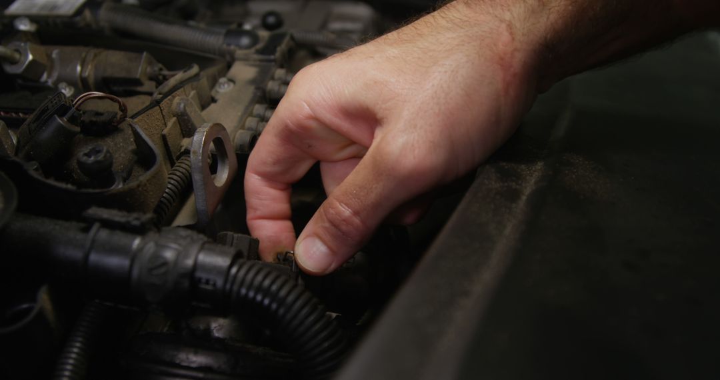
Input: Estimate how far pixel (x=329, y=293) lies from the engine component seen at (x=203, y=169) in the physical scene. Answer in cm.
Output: 8.1cm.
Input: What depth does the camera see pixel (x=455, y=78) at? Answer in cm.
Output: 26.8cm.
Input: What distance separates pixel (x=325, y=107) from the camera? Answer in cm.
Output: 29.8cm.
